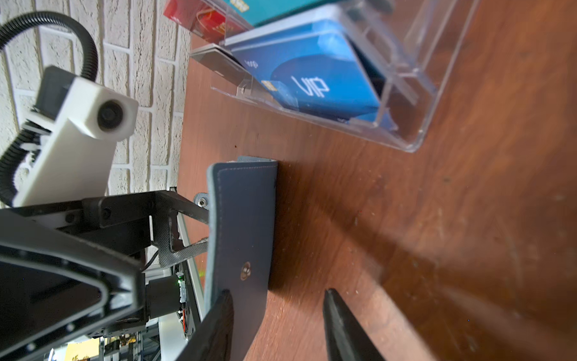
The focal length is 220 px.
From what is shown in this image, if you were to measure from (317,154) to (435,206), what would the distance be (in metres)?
0.068

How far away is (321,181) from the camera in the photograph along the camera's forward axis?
0.437ft

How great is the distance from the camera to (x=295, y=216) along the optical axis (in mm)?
154

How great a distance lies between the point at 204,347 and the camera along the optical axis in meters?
0.062

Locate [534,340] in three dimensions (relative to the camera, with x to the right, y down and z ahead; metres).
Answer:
(0.070, 0.043, 0.066)

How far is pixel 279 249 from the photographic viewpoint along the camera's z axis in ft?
0.556

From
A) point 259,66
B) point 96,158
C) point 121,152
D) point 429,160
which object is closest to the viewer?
point 429,160

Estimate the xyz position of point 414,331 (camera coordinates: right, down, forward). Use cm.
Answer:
(5.1, 5.8, 9.1)

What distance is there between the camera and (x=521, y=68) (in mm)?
68

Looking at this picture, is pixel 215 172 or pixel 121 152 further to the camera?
pixel 121 152

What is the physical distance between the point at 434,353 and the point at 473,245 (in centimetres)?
4.2

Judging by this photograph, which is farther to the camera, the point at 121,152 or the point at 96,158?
the point at 121,152

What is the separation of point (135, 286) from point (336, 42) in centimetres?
11.1

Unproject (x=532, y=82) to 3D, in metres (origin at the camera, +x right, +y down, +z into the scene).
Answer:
(0.071, -0.027, 0.066)

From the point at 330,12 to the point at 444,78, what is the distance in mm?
55

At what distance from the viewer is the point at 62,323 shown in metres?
0.083

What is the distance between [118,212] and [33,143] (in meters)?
0.067

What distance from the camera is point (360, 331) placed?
0.070m

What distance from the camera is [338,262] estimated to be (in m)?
0.122

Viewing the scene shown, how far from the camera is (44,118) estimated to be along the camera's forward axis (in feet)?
0.408

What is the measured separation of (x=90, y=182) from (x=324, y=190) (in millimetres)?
166

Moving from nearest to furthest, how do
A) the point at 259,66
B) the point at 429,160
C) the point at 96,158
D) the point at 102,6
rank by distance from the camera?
the point at 429,160, the point at 259,66, the point at 96,158, the point at 102,6

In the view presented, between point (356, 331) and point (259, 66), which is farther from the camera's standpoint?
point (259, 66)
